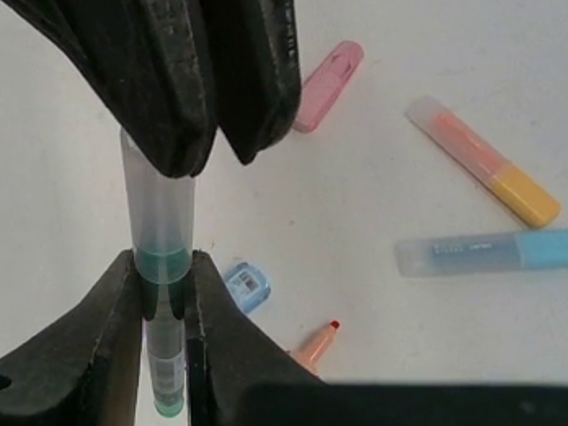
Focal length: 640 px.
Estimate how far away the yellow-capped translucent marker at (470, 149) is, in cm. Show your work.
Actual size ≈ 12.0 cm
Endpoints: (415, 101), (550, 220)
Size in the image = √((550 − 415)² + (220 − 101)²) = 180 px
Depth = focal length × actual size / size in the image = 640 × 12.0 / 180 = 42.7 cm
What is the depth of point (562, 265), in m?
0.403
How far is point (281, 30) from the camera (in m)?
0.082
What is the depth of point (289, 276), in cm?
41.0
